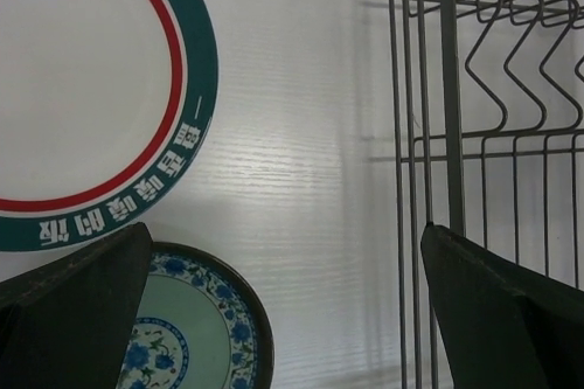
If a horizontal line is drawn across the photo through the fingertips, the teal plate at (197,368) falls below it.
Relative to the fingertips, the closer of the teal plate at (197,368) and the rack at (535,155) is the teal plate.
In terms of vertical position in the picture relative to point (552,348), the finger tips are further up.
